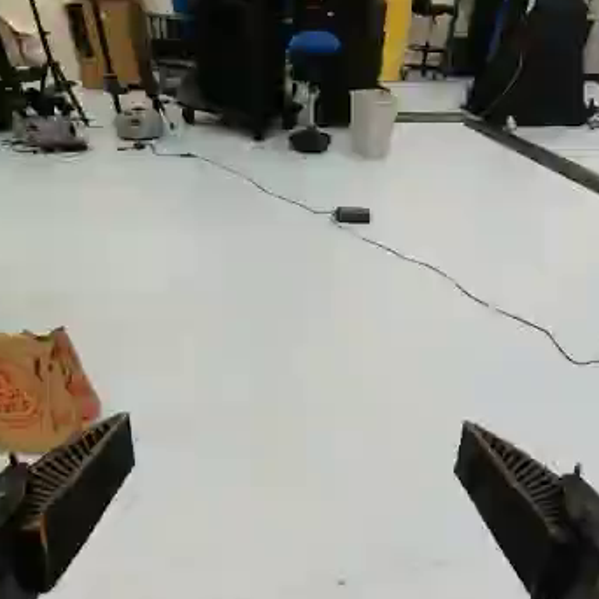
Looking at the picture, what's the actual width of the waste bin? Tell me briefly.
About 0.29m, judging by the image.
How far is it from the blue-seated stool over to the waste bin? Tell me briefly.
Close to 0.63m.
depth of the small black box
Tell me briefly.
Roughly 2.13m.
